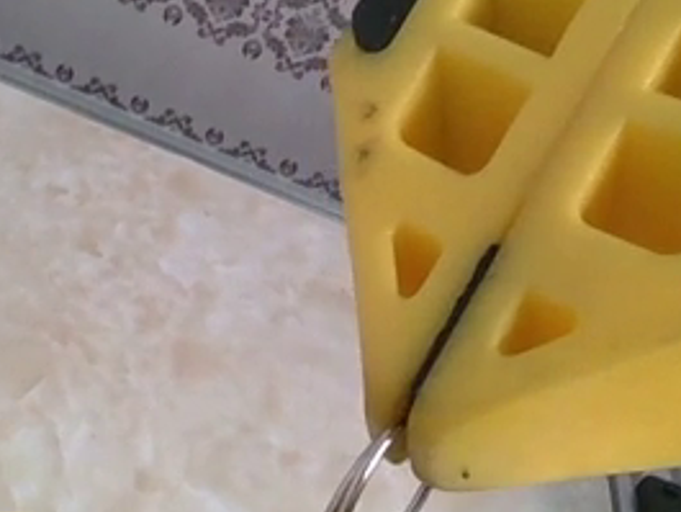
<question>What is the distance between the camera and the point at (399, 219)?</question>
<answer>That's 9.4 cm.</answer>
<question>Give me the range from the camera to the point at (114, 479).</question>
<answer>I'd estimate 45.5 cm.</answer>
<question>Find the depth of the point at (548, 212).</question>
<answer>Looks like 8.9 cm.</answer>
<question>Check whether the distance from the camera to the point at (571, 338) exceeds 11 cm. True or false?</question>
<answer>false</answer>
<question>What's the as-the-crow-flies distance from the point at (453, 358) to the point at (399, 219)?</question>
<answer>I'd say 1.4 cm.</answer>
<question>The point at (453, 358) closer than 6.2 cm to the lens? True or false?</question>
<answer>false</answer>
